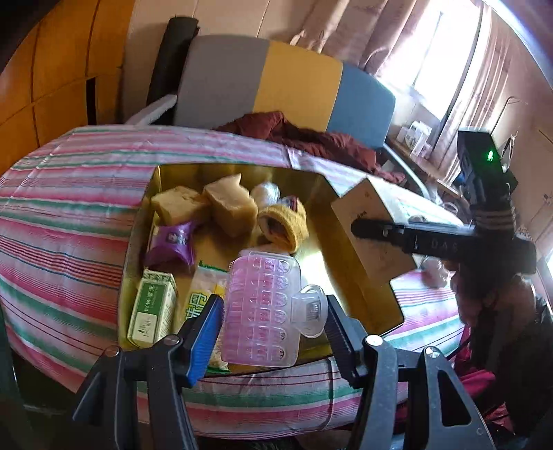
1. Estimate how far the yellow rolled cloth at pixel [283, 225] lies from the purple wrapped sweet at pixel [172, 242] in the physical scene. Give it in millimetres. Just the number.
129
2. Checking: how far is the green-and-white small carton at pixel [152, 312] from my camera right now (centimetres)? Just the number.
15.6
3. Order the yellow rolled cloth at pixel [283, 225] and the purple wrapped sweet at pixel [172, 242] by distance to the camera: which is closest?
purple wrapped sweet
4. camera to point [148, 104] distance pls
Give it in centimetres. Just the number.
82.5
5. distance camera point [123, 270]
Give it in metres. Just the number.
0.153
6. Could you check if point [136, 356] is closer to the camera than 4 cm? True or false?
False
